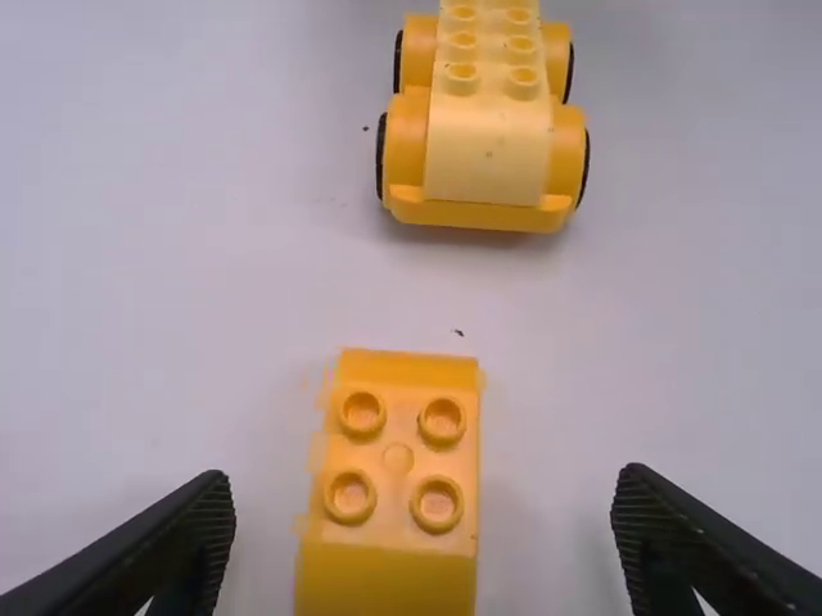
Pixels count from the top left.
hand move to the four-stud yellow block at x=396, y=481: Left 0.5 cm; up 0.6 cm; back 0.2 cm.
